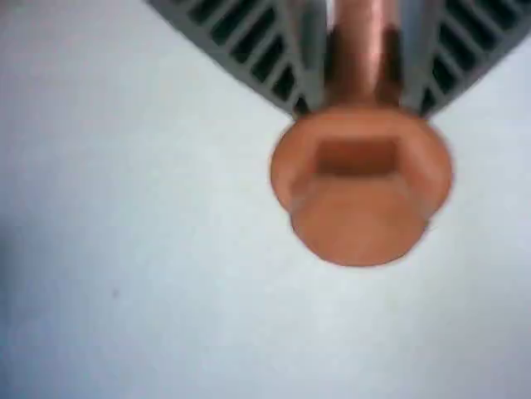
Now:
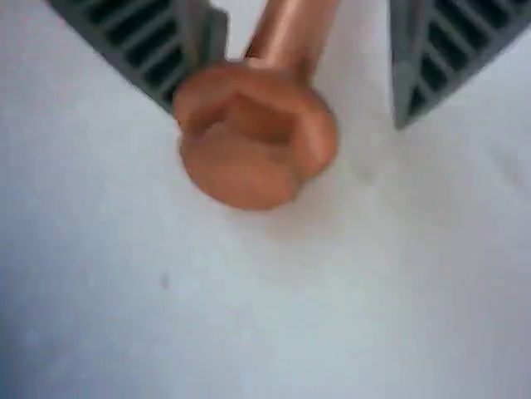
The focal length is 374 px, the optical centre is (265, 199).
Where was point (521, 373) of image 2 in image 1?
[416, 377]
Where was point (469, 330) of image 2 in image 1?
[394, 328]
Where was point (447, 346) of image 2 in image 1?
[373, 336]
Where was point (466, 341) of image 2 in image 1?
[388, 336]
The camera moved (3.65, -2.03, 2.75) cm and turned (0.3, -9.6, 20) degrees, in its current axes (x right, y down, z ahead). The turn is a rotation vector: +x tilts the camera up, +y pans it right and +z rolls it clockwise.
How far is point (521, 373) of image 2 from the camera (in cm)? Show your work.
Match in image 1: (416, 377)
Lens distortion: small
Without the rotation = (416, 377) rotated by (-0.3, 9.6, -20) degrees = (554, 317)
Parallax in y = 317 − 373 = -56 px
Pixels from centre = 317 − 199 = 118 px
Depth = (focal length × move down − pixels from centre × move ahead) ÷ parallax = (374 × (-2.03) − 118 × 2.75) ÷ (-56) = (-759.22 − 324.5) ÷ (-56) = -1083.72 ÷ (-56) = 19.4 cm
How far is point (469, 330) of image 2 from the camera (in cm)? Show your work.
Match in image 1: (394, 328)
Lens distortion: small
Without the rotation = (394, 328) rotated by (-0.3, 9.6, -20) degrees = (510, 273)
Parallax in y = 273 − 330 = -57 px
Pixels from centre = 273 − 199 = 74 px
Depth = (focal length × move down − pixels from centre × move ahead) ÷ parallax = (374 × (-2.03) − 74 × 2.75) ÷ (-57) = (-759.22 − 203.5) ÷ (-57) = -962.72 ÷ (-57) = 16.9 cm
